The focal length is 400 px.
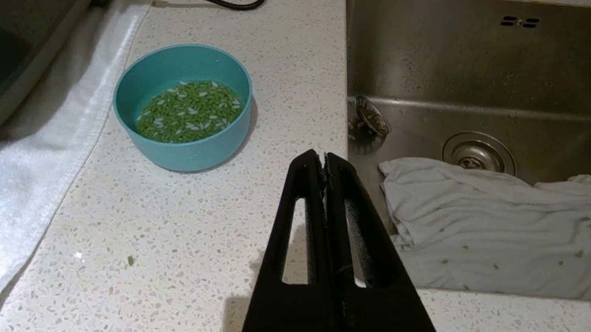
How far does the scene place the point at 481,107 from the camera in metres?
0.670

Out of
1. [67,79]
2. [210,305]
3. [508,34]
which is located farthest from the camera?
[508,34]

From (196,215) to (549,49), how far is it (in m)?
0.549

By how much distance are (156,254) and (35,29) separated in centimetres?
20.4

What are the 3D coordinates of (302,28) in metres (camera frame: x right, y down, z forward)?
(0.007, -0.154, 0.451)

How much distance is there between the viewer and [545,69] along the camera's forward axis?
1.979ft

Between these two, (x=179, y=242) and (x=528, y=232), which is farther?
(x=528, y=232)

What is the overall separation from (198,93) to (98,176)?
0.382 feet

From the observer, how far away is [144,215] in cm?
32.5

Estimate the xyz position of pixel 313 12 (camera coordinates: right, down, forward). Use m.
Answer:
(0.019, -0.177, 0.465)

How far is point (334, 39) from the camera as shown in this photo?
44.5 cm

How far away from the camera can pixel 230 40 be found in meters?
0.435

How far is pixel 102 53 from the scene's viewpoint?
41.8cm

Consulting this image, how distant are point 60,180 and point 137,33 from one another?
187 mm

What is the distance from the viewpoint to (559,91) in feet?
2.089

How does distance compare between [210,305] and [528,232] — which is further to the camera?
[528,232]

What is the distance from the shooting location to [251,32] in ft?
1.452

